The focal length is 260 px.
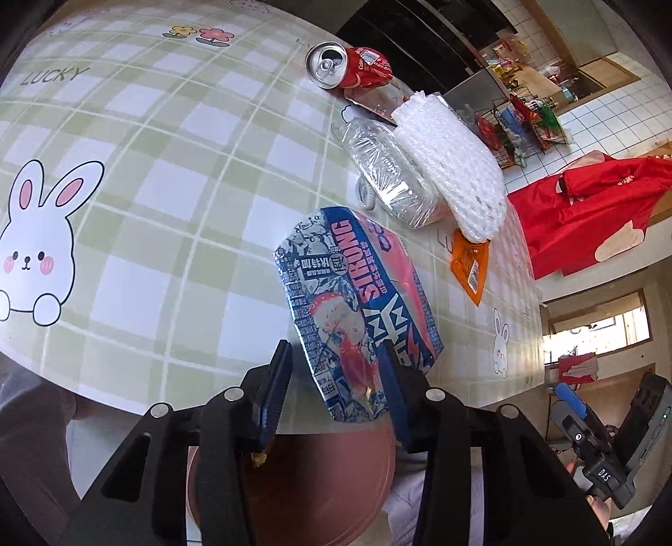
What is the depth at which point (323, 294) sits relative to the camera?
12.5 cm

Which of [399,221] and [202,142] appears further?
[399,221]

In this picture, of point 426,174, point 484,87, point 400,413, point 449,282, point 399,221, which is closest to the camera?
point 400,413

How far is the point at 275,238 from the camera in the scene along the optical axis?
0.473ft

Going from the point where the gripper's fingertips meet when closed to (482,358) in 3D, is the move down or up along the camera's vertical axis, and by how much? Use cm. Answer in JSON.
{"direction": "down", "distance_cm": 5.9}

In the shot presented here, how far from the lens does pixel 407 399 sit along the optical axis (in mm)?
77

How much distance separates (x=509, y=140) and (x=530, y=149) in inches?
6.95

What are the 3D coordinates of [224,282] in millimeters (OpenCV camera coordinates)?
(-54, 1, 120)

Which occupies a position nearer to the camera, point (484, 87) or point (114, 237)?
point (114, 237)

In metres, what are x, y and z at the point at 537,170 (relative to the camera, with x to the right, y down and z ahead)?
(1.209, -0.645, 1.074)

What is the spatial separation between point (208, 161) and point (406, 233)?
17.0 cm

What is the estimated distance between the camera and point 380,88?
31.7 cm

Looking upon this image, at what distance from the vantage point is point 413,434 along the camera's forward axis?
6.4 cm

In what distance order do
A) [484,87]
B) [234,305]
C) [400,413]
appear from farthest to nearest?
[484,87], [234,305], [400,413]

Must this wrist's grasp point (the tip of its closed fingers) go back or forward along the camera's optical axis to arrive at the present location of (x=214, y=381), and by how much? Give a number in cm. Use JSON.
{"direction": "back", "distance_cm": 2.7}

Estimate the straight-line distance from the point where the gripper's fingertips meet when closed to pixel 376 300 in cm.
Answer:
3.6

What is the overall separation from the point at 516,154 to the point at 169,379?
1767 millimetres

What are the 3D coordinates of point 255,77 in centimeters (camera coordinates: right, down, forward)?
(-7.1, -18.1, 17.2)

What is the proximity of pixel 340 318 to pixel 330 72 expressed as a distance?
0.784 feet

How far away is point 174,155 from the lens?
117 millimetres

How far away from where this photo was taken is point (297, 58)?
8.67 inches

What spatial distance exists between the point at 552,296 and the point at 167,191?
1.522 m

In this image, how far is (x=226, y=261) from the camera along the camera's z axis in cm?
12.4

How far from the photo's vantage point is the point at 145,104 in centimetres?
10.8

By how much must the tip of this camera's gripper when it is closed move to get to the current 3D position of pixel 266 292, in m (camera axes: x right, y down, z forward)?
(-0.035, -0.028, 0.002)

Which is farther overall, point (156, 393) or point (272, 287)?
point (272, 287)

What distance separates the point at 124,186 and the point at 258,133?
99 millimetres
